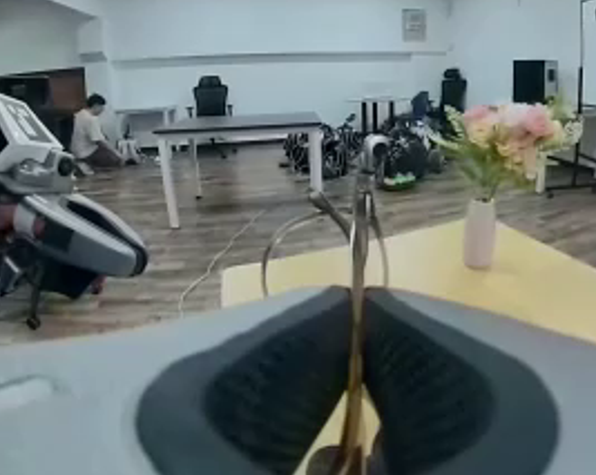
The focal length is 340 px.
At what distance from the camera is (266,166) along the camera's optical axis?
426.8cm

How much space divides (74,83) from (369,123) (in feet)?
15.212

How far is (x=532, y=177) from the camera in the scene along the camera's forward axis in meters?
0.406

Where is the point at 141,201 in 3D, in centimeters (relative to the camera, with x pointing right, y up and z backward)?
(-153.3, 28.4, -327.2)

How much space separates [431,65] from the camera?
5.106m

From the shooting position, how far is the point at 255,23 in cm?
451.9

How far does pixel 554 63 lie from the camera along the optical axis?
2.784m

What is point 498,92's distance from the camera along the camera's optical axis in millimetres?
4057

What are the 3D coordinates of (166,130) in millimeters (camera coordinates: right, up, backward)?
(-965, 714, -2303)

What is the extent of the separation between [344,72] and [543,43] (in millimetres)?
3119

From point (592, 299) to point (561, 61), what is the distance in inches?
160.96

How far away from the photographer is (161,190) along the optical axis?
3.592 metres

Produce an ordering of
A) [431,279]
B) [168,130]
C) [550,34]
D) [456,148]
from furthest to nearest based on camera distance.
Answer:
1. [550,34]
2. [168,130]
3. [431,279]
4. [456,148]

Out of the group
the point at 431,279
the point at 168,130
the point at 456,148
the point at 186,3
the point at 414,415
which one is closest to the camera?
the point at 414,415

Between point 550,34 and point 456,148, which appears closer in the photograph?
point 456,148

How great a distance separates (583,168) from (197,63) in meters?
5.536

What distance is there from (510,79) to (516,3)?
1120 mm

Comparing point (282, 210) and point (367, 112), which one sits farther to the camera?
point (367, 112)

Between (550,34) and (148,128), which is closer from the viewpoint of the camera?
(550,34)

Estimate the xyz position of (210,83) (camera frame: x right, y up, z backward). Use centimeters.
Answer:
(-142.6, 228.7, -482.6)

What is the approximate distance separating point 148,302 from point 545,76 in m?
4.099

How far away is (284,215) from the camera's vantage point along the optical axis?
2.905m

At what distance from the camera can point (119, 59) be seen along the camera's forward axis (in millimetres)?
4539
